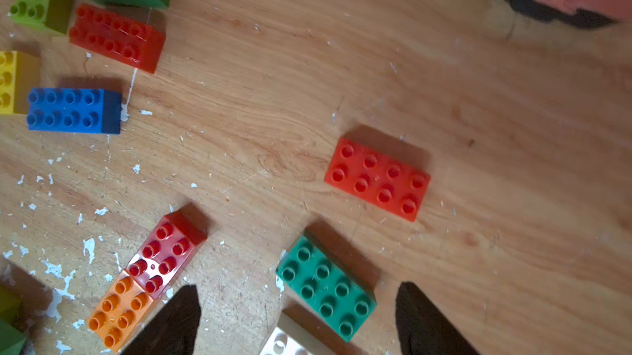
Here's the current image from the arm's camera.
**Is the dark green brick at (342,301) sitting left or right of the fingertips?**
Right.

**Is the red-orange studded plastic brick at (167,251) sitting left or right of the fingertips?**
Left.

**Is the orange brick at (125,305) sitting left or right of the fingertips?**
Left.

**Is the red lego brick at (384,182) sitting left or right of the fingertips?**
Right.

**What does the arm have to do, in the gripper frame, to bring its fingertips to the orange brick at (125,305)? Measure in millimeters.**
129 millimeters to the left; 109 millimeters down; 73 millimeters forward.

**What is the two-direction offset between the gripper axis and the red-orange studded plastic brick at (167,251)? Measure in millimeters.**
97 millimeters to the left; 74 millimeters down.

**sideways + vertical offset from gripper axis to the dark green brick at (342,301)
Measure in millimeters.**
28 millimeters to the right; 87 millimeters down.

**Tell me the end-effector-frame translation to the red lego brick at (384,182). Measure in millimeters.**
56 millimeters to the right; 21 millimeters down; 96 millimeters forward.

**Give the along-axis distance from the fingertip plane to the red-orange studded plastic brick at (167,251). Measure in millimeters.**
Around 89 millimeters.

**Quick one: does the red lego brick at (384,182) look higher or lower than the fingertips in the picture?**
Higher.

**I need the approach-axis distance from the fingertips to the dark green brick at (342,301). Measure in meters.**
Around 0.062 meters.

